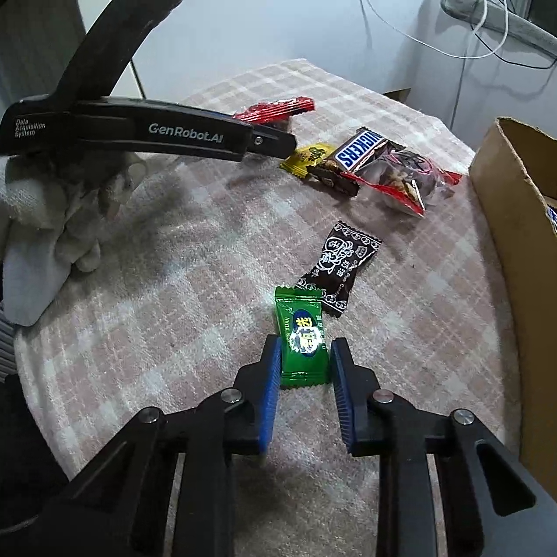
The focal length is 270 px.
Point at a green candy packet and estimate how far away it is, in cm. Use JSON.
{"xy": [305, 354], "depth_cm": 12.0}
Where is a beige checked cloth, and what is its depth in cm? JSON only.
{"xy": [176, 309], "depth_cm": 13.5}
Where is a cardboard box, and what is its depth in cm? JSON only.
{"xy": [519, 164], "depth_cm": 10.8}
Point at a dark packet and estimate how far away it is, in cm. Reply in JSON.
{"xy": [348, 247], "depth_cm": 14.4}
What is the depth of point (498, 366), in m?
0.118
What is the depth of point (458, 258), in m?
0.151
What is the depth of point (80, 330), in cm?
12.7
